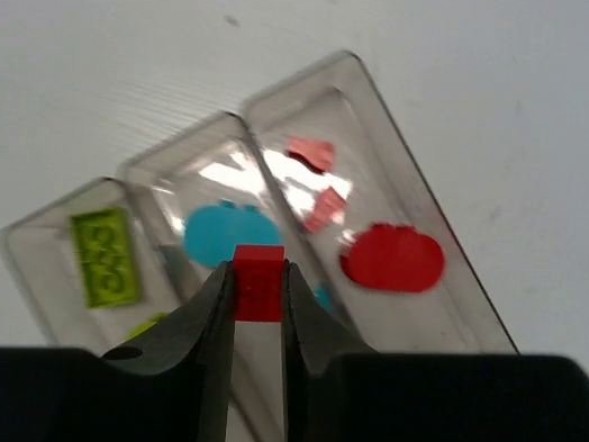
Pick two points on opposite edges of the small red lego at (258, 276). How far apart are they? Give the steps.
Physical size: about 2.5 cm
Opposite edges: (258, 245), (258, 321)
Apparent size = 321 - 245 = 76 px
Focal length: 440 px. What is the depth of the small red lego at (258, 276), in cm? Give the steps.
Depth = focal length * physical size / apparent size = 440 * 2.5 / 76 = 14.5 cm
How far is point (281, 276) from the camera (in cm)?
13.9
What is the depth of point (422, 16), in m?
0.318
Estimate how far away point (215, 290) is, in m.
0.115
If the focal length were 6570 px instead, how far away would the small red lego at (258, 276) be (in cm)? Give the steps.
Depth = focal length * physical size / apparent size = 6570 * 2.5 / 76 = 216.1 cm
